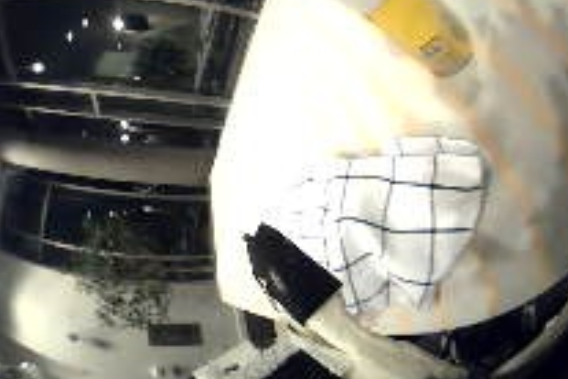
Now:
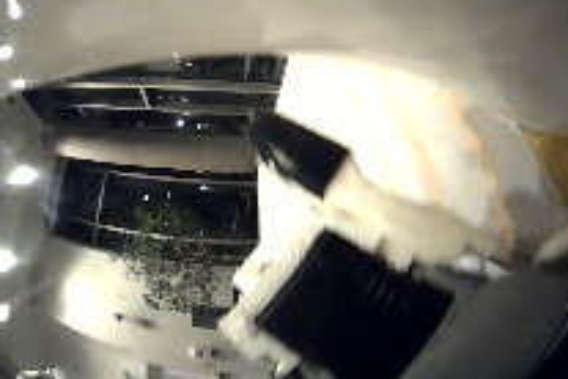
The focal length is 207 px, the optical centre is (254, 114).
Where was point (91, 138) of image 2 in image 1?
[37, 144]
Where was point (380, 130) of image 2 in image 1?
[322, 99]
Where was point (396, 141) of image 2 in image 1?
[334, 102]
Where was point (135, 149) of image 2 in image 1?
[82, 159]
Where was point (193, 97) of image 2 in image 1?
[145, 106]
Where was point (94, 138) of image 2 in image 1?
[40, 145]
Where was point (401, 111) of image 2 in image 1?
[336, 81]
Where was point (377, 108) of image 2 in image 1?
[320, 85]
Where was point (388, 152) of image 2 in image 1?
[329, 111]
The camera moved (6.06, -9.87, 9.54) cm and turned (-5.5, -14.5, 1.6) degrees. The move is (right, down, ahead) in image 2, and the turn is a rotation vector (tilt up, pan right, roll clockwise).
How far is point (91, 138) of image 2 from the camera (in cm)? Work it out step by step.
Match in image 1: (37, 144)
Lens distortion: too large to triangulate
Estimated depth ~ 262.2 cm
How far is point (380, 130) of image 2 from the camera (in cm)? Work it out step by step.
Match in image 1: (322, 99)
Lens distortion: too large to triangulate
Estimated depth ~ 27.3 cm
